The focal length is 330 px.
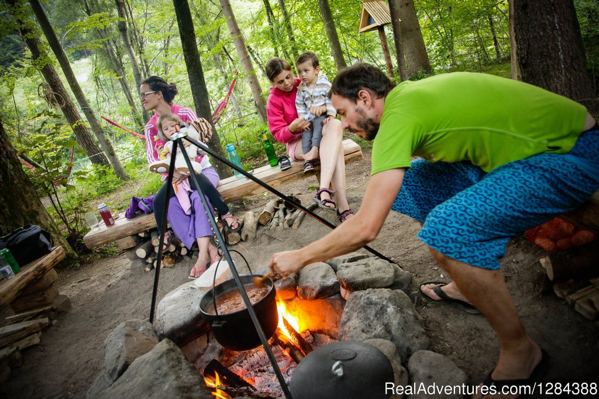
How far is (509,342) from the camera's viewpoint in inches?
61.1

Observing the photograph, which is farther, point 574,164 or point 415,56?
point 415,56

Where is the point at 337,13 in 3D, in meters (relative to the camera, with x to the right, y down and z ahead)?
(1.05, -5.10, 9.07)

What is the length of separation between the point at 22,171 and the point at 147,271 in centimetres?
241

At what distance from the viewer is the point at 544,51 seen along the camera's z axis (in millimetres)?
3406

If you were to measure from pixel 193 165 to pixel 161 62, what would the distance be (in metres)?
14.7

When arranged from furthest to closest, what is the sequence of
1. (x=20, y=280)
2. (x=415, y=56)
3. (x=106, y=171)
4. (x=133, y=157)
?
1. (x=133, y=157)
2. (x=106, y=171)
3. (x=415, y=56)
4. (x=20, y=280)

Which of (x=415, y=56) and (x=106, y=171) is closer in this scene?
(x=415, y=56)

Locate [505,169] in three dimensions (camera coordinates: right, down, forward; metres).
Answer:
(0.97, -0.14, 1.55)

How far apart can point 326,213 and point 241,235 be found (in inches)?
47.0

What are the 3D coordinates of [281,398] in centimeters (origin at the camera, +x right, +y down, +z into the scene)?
(-9, 103, 171)

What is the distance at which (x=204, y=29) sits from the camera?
6.41m

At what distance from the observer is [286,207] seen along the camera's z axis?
4.54m

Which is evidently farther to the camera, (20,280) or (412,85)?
(20,280)

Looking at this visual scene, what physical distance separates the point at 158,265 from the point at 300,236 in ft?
6.47

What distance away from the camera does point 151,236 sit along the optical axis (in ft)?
14.7

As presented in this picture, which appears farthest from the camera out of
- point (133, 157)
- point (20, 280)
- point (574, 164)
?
point (133, 157)

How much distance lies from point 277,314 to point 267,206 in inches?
101

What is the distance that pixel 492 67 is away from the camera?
27.5 ft

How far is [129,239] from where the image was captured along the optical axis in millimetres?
4348

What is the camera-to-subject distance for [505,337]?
5.07 feet

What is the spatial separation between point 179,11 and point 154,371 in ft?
15.5

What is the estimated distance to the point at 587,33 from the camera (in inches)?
215
